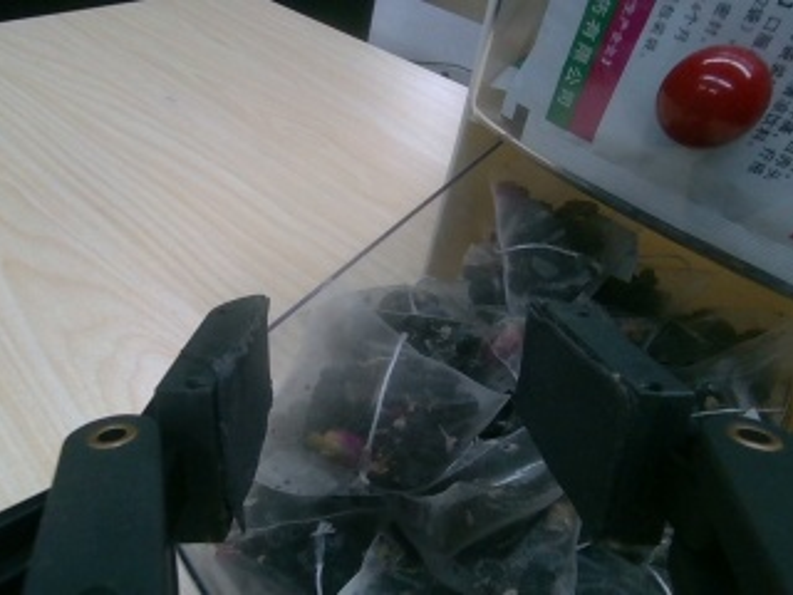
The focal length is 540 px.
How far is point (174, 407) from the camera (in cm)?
6.9
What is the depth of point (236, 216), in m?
0.28
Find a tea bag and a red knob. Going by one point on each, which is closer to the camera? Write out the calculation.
Tea bag: pixel (385, 402), depth ≈ 12.7 cm
Red knob: pixel (714, 95), depth ≈ 9.1 cm
Depths: 9.1 < 12.7
Answer: red knob
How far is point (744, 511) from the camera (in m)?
0.05
